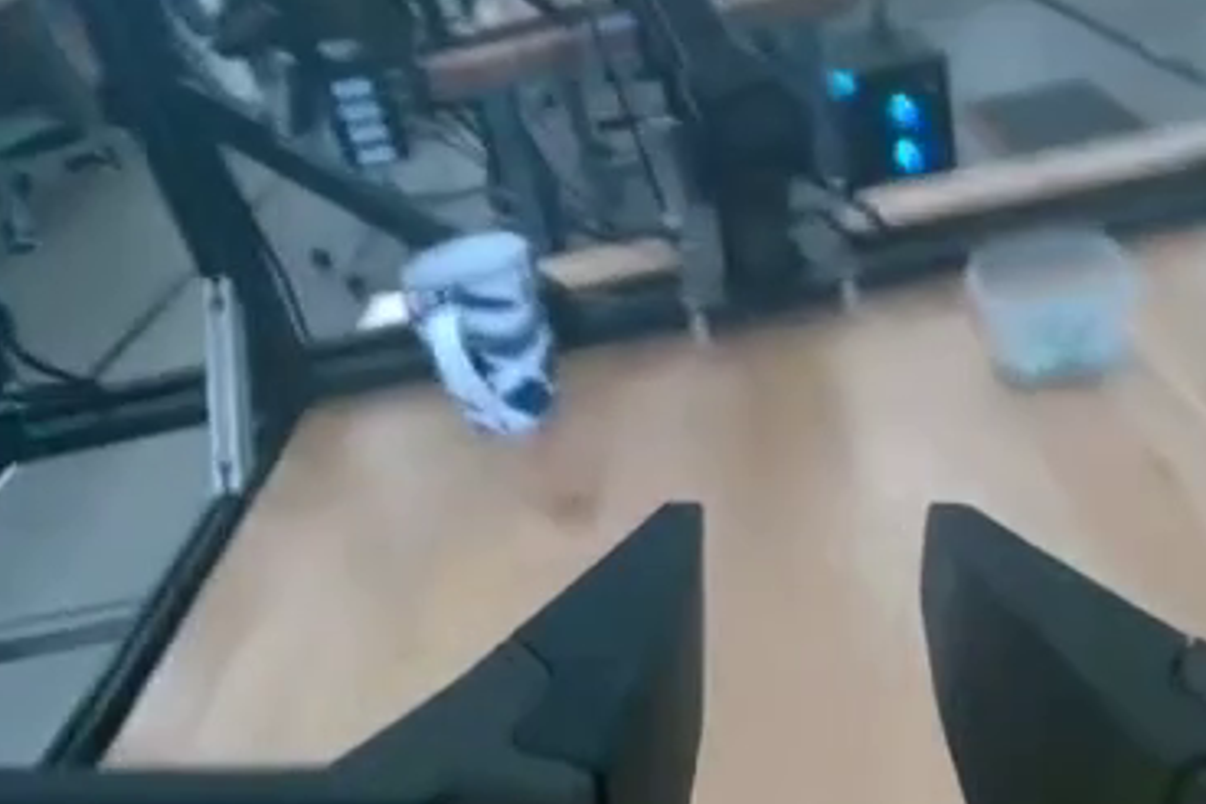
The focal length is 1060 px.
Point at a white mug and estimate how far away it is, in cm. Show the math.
Pixel: (472, 279)
Edges: (460, 240), (505, 431)
Size in pixels = sqrt((505 - 460)^2 + (431 - 240)^2) = 196 px
Physical size ≈ 12.4 cm
Distance from the camera = focal length * physical size / size in pixels = 1060 * 12.4 / 196 = 67.1 cm
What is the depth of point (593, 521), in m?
0.578
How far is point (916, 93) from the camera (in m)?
2.709
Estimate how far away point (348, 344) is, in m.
0.799
